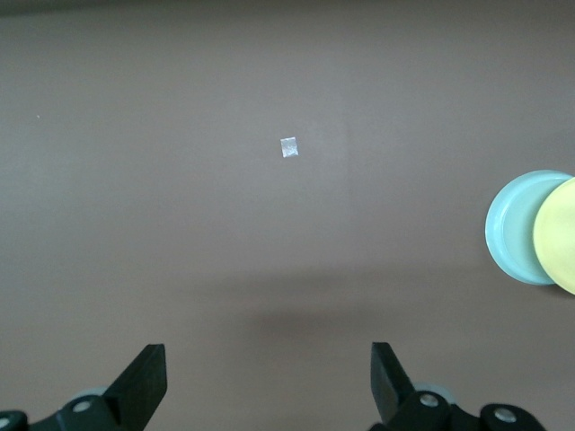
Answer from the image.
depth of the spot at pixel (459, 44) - 53.0 centimeters
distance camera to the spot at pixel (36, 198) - 58.4 centimeters
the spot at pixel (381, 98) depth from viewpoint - 54.2 centimeters
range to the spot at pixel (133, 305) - 58.6 centimeters
